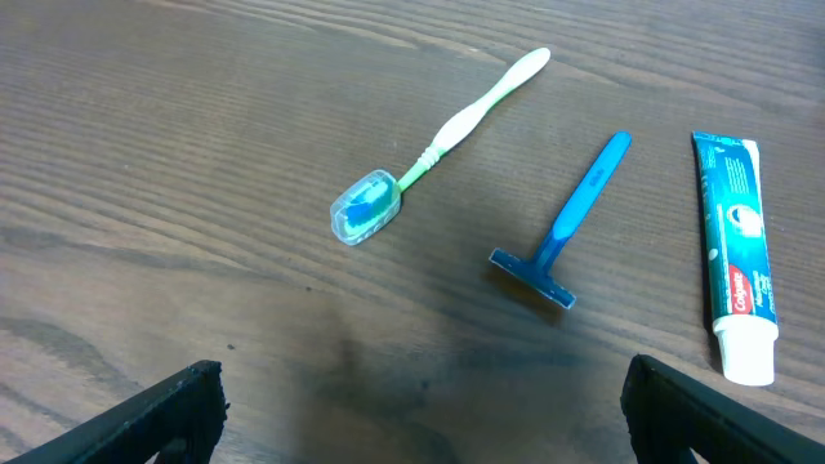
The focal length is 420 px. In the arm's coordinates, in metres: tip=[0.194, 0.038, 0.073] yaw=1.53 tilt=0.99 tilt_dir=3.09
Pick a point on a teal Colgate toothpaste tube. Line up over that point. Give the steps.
Teal Colgate toothpaste tube: pixel (745, 329)
Where the gripper would land: (408, 425)
Error right in the image: about 0.138 m
Error up in the image: about 0.035 m
Image right, in the arm's axes = (cos(yaw), sin(yaw)) = (cos(1.53), sin(1.53)) = (0.041, 0.999)
Image up, in the arm's axes = (-sin(yaw), cos(yaw)) = (-0.999, 0.041)
Move = error right * image right + error up * image up = 0.138 * (0.041, 0.999) + 0.035 * (-0.999, 0.041) = (-0.029, 0.139) m
Goal = tip + move = (0.194, 0.038) + (-0.029, 0.139) = (0.165, 0.177) m
Length of the move = sqrt((-0.029)^2 + 0.139^2) = 0.142 m
Already lined up (within 0.02 m)? 0.142 >= 0.02, so no
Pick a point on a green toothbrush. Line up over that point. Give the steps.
Green toothbrush: pixel (365, 206)
Where the gripper would land: (408, 425)
Error right in the image: about -0.022 m
Error up in the image: about 0.091 m
Image right, in the arm's axes = (cos(yaw), sin(yaw)) = (cos(1.53), sin(1.53)) = (0.041, 0.999)
Image up, in the arm's axes = (-sin(yaw), cos(yaw)) = (-0.999, 0.041)
Move = error right * image right + error up * image up = -0.022 * (0.041, 0.999) + 0.091 * (-0.999, 0.041) = (-0.092, -0.018) m
Goal = tip + move = (0.194, 0.038) + (-0.092, -0.018) = (0.102, 0.020) m
Length of the move = sqrt((-0.092)^2 + (-0.018)^2) = 0.094 m
Already lined up (within 0.02 m)? 0.094 >= 0.02, so no
